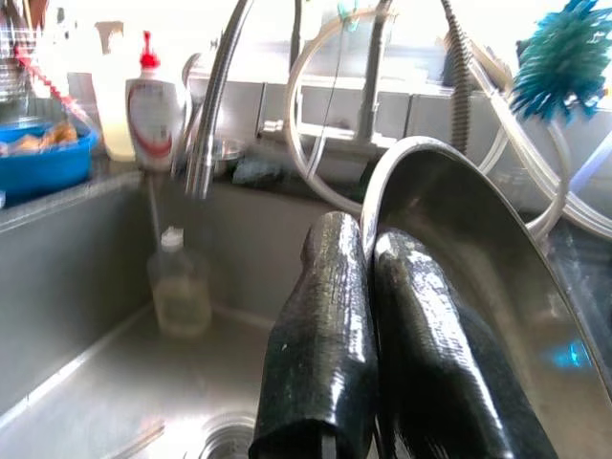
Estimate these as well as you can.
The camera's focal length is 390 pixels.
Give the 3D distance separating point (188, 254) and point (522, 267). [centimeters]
Straight line: 44.3 centimeters.
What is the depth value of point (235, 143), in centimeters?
Looks like 57.0 centimeters.
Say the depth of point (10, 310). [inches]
Looks like 16.6 inches.
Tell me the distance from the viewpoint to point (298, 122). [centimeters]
Close to 49.1 centimeters.
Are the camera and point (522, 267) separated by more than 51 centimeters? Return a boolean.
False
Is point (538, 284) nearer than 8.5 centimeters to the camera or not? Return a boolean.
False
